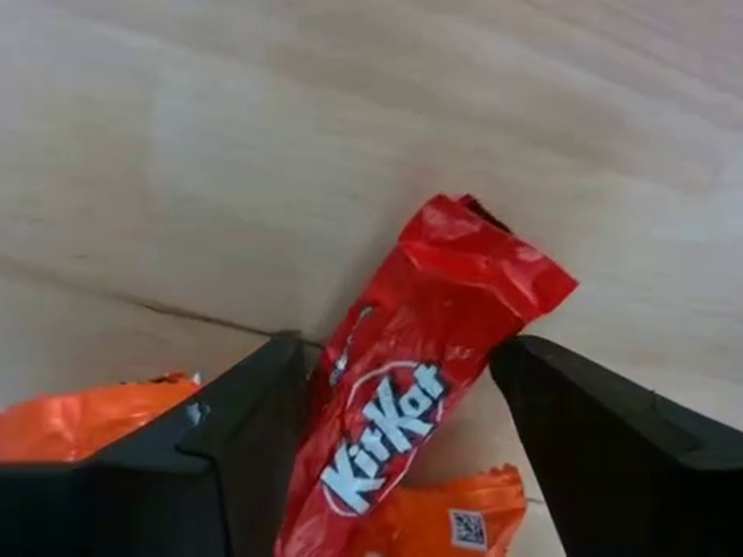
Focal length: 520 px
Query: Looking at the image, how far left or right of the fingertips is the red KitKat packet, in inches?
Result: 0.1 left
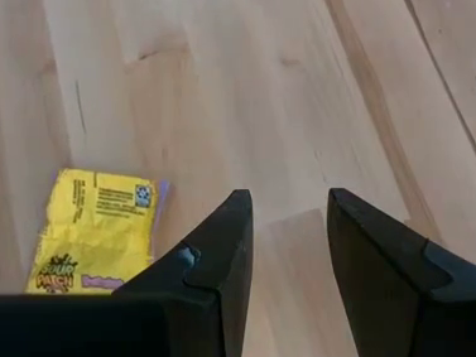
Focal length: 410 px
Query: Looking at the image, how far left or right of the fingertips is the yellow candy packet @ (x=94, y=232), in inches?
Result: 4.2 left
